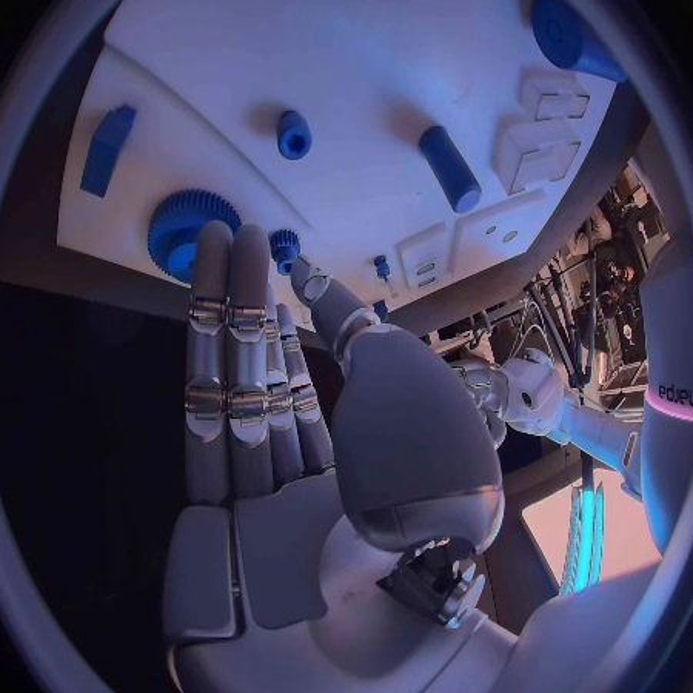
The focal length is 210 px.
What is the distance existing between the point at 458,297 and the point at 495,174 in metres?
0.307

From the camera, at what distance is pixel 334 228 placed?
142mm

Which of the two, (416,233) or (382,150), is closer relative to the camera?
(382,150)

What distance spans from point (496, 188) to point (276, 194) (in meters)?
0.176

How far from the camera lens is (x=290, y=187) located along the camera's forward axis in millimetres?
93

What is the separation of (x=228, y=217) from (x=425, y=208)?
0.470 feet

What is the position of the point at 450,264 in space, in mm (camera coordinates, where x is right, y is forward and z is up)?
(130, 234, 83)

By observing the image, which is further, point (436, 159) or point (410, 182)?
point (410, 182)

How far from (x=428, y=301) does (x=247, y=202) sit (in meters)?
0.333

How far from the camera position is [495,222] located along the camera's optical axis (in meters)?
0.169

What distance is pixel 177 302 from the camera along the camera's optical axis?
157 millimetres

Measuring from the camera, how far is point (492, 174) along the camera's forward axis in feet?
0.388

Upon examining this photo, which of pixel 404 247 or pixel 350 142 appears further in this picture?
pixel 404 247

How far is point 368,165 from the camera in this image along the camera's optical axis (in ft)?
0.307

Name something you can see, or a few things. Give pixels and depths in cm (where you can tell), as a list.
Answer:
- blue bar (110, 148)
- large blue gear (184, 228): 8.2 cm
- small blue gear (285, 247): 13.2 cm

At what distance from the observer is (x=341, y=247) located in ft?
0.549

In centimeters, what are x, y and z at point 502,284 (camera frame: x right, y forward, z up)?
(36.6, 40.0, 11.8)

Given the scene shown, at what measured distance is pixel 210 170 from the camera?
74mm
